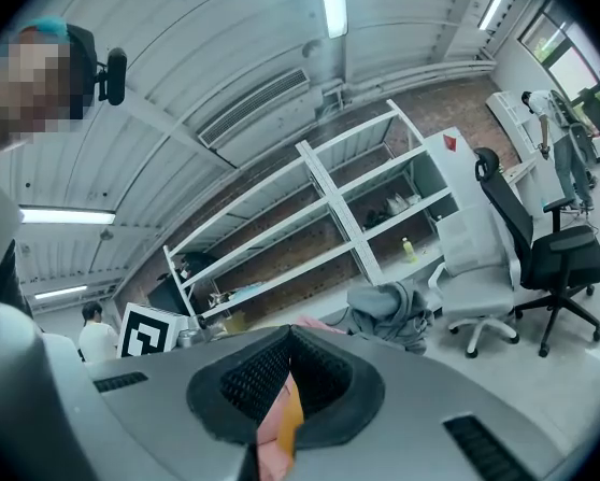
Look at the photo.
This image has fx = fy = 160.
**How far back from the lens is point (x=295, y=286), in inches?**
Looks like 74.9 inches.

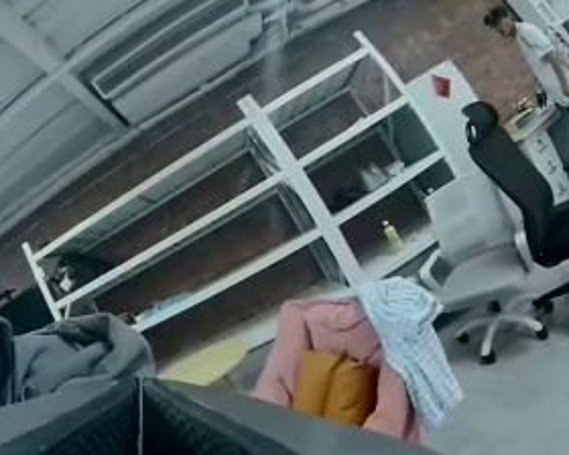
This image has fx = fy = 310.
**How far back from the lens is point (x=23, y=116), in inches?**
Looks like 62.5 inches.

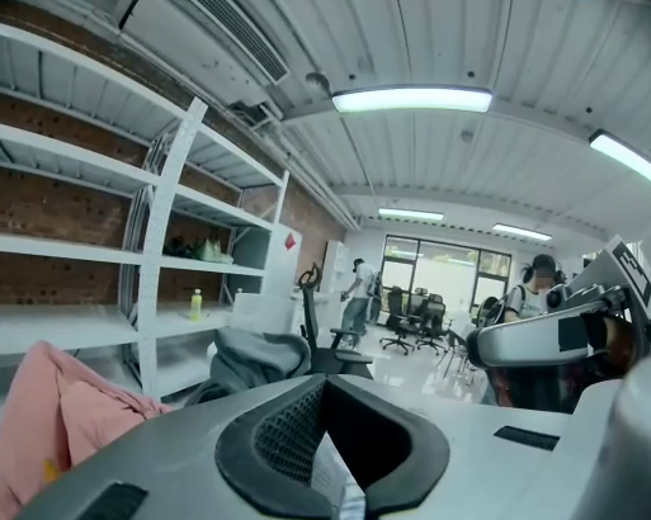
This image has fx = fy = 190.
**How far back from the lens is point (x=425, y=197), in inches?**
Looks like 116.4 inches.

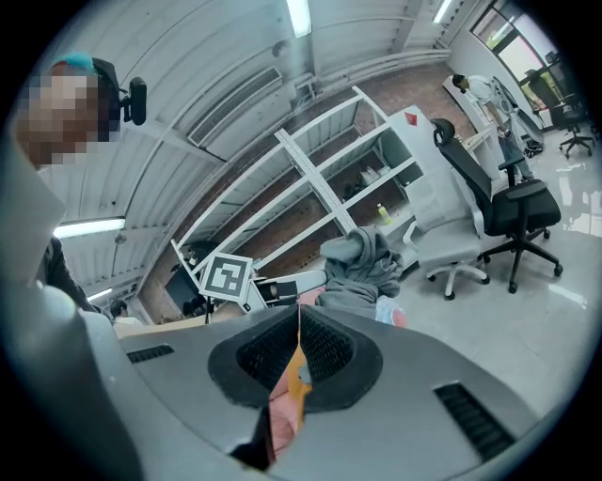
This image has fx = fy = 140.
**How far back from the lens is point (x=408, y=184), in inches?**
Looks like 44.5 inches.

